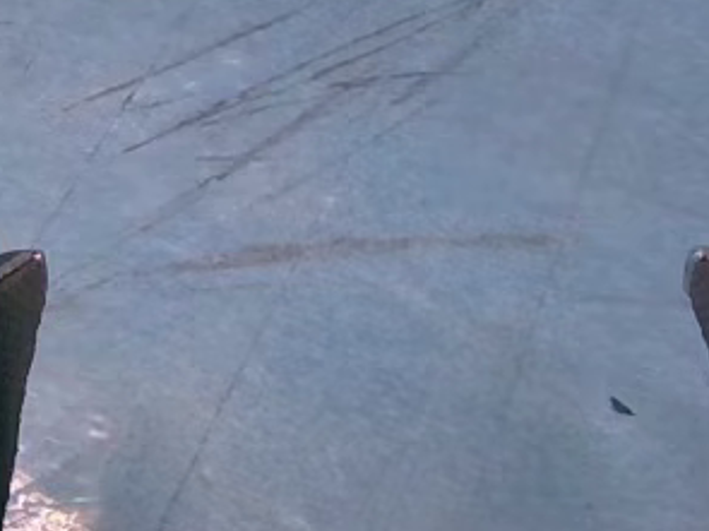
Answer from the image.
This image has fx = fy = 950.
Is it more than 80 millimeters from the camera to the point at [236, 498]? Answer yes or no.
Yes
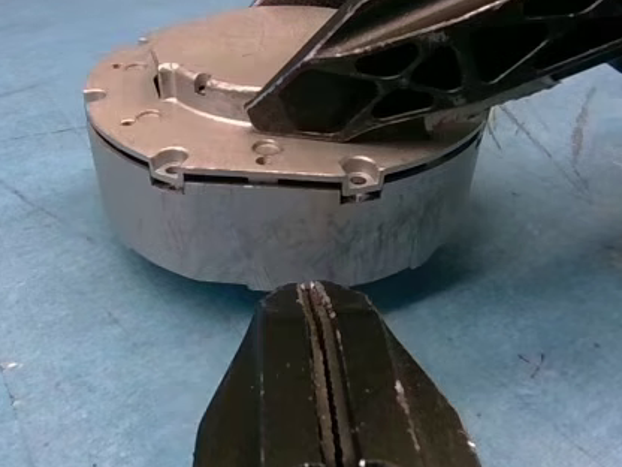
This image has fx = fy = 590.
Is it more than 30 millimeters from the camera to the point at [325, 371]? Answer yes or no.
Yes
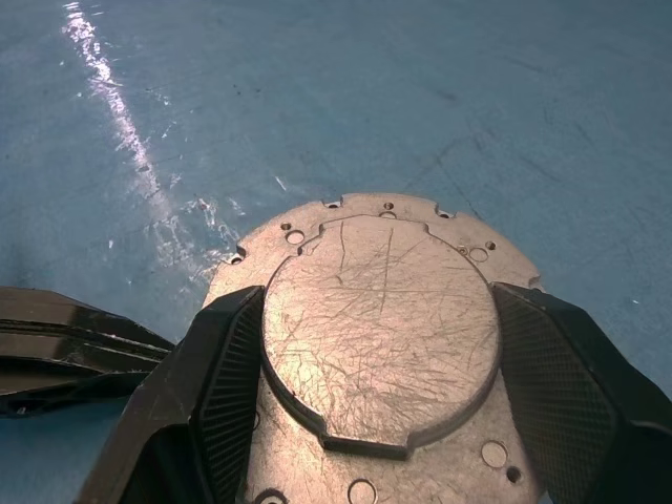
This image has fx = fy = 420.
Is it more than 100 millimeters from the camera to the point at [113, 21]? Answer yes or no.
Yes
